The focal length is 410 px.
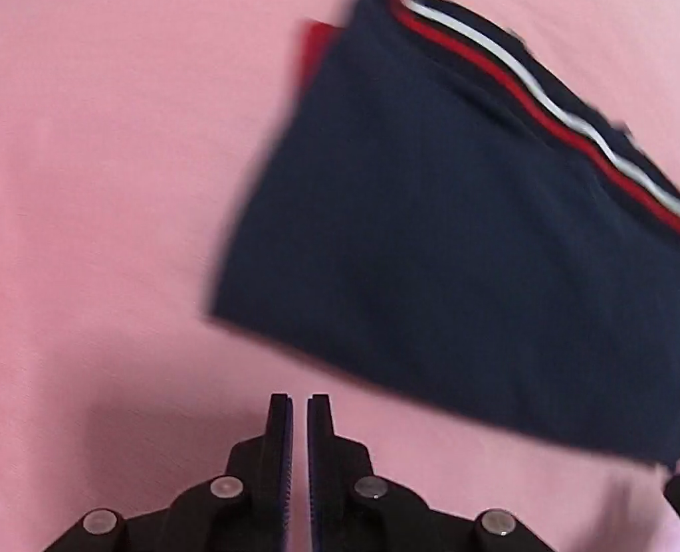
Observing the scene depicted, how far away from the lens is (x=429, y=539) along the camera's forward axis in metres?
0.061

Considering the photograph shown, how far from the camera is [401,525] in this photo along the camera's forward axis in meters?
0.065

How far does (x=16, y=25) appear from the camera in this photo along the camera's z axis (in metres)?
0.149

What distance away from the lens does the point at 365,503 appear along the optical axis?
0.233 ft
